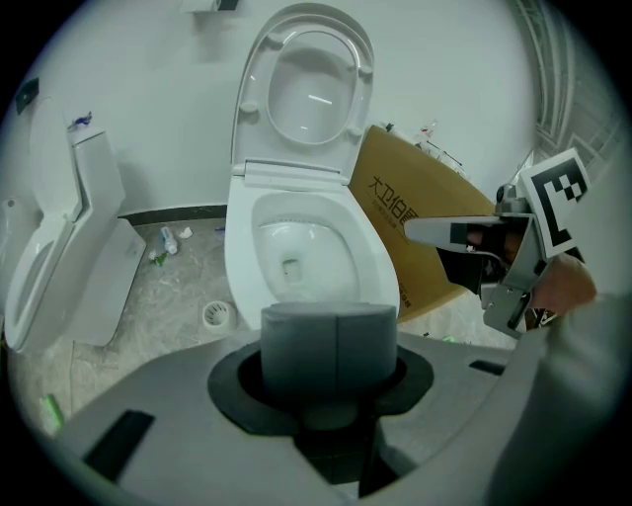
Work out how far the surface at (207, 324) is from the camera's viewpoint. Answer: Approximately 425 millimetres.
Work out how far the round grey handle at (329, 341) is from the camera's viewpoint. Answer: Approximately 61 millimetres.
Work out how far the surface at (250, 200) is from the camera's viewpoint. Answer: Approximately 330 millimetres.
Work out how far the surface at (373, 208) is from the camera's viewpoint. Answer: Approximately 684 millimetres.
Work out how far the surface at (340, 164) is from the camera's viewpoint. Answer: Approximately 460 millimetres.
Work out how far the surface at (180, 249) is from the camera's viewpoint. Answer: Approximately 621 millimetres.
